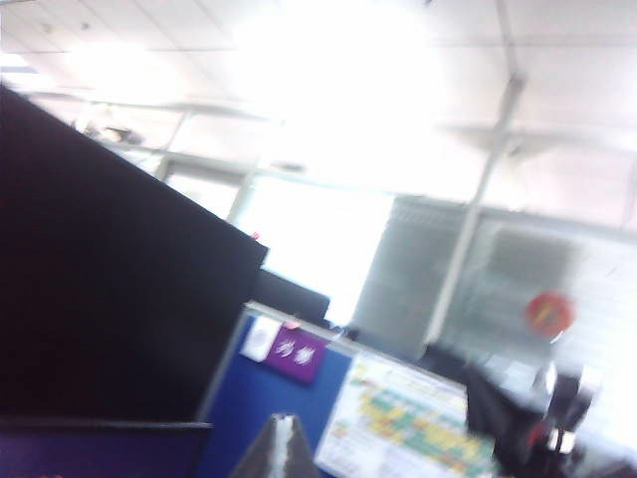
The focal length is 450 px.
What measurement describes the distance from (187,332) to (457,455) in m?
0.450

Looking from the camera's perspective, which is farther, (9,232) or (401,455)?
(401,455)

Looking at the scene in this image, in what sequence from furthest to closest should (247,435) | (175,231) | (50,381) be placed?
(247,435) → (175,231) → (50,381)

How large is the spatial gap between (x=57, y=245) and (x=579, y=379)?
56.3 centimetres

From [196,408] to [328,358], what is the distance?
0.246 meters

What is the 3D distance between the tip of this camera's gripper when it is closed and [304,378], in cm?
77.2

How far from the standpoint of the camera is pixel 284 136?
118.07 inches

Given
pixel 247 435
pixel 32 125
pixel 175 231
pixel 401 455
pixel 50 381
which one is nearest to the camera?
pixel 32 125

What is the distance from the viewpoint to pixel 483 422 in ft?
1.510

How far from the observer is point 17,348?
17.90 inches

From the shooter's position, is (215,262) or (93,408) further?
(215,262)

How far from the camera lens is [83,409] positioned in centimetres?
53.5

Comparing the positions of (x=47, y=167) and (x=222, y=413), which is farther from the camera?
(x=222, y=413)

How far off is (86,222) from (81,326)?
118 mm

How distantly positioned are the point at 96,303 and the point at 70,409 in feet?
0.421

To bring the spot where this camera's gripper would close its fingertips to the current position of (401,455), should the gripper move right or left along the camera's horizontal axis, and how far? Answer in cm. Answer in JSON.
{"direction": "right", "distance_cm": 13.0}

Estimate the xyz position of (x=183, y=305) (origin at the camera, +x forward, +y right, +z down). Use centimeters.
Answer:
(62.1, -19.7, 8.9)

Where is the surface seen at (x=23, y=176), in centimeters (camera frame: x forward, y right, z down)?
(42.0, -28.1, -5.9)

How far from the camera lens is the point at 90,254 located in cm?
49.5

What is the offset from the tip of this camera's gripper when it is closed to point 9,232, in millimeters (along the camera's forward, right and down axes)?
(326, -286, -45)

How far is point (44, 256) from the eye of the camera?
454mm

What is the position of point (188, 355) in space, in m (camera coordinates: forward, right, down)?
(0.652, -0.199, 0.165)

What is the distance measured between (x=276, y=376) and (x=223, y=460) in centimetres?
19.5

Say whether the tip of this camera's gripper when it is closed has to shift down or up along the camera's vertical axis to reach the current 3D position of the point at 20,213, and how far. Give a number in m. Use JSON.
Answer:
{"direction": "up", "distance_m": 0.063}

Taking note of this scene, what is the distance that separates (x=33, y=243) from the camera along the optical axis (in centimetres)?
44.2

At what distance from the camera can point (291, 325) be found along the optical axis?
0.878 m

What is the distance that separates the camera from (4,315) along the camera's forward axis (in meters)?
0.436
